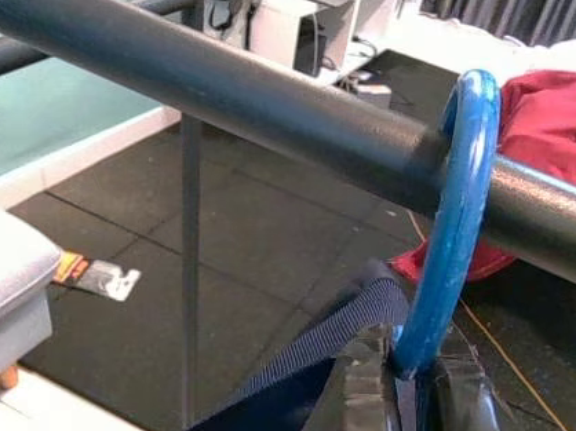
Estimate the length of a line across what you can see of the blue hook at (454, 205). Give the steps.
Real span: about 4.9 cm
Edge pixels: (420, 370), (482, 70)
Apparent span = sqrt((482 - 420)^2 + (370 - 70)^2) = 306 px
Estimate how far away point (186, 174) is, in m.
0.51
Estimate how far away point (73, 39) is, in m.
0.13
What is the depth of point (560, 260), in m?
0.12
